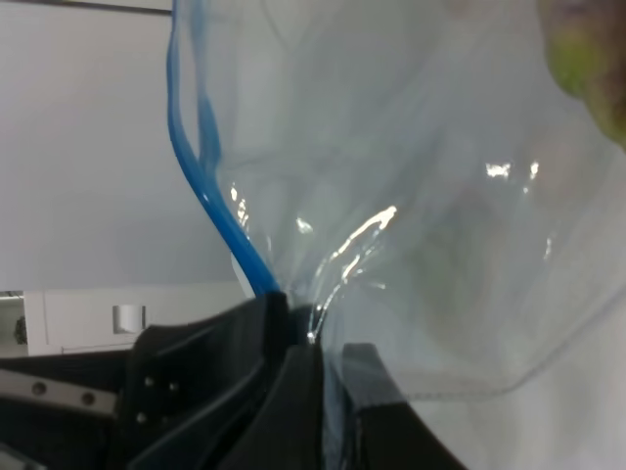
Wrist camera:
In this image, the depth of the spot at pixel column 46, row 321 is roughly 1.409 meters.
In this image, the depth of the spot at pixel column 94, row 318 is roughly 1.434 meters.
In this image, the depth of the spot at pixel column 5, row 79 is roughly 0.749 meters.
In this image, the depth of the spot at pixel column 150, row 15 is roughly 0.742 meters.
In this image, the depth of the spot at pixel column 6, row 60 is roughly 0.736 meters.
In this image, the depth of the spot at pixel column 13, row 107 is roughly 0.770 meters.
